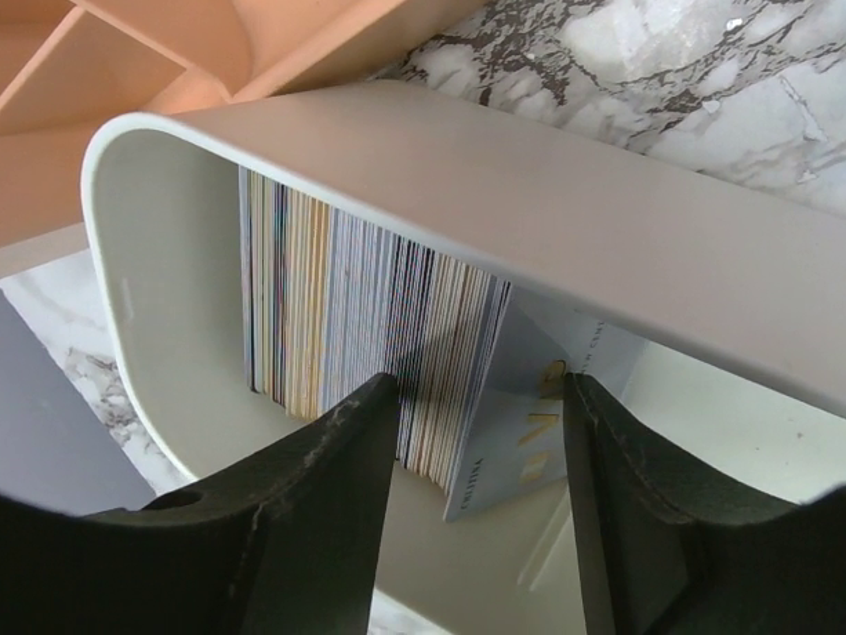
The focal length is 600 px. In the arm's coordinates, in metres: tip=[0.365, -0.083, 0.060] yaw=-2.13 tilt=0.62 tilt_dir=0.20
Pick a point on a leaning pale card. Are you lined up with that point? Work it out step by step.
Leaning pale card: at (529, 428)
Spot straight below the gripper: (483, 386)
Error right in the image ≈ 0.011 m
Error up in the image ≈ -0.012 m
Image right, in the arm's axes = (cos(yaw), sin(yaw)) = (cos(-2.13), sin(-2.13)) = (-0.531, -0.848)
Image up, in the arm's axes = (-sin(yaw), cos(yaw)) = (0.848, -0.531)
Move = error right × image right + error up × image up = 0.011 × (-0.531, -0.848) + (-0.012) × (0.848, -0.531) = (-0.016, -0.003) m
New position = tip + move = (0.365, -0.083) + (-0.016, -0.003) = (0.349, -0.086) m
Distance to move = √((-0.016)² + (-0.003)²) = 0.016 m
Lined up (within 0.02 m)? 0.016 < 0.02, so yes
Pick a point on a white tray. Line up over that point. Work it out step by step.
White tray: at (612, 207)
Spot straight below the gripper: (483, 386)
Error right in the image ≈ 0.031 m
Error up in the image ≈ 0.050 m
Image right, in the arm's axes = (cos(yaw), sin(yaw)) = (cos(-2.13), sin(-2.13)) = (-0.531, -0.848)
Image up, in the arm's axes = (-sin(yaw), cos(yaw)) = (0.848, -0.531)
Move = error right × image right + error up × image up = 0.031 × (-0.531, -0.848) + 0.050 × (0.848, -0.531) = (0.026, -0.053) m
New position = tip + move = (0.365, -0.083) + (0.026, -0.053) = (0.391, -0.136) m
Distance to move = √(0.026² + (-0.053)²) = 0.059 m
Lined up before the move (within 0.02 m)? 0.059 ≥ 0.02, so no
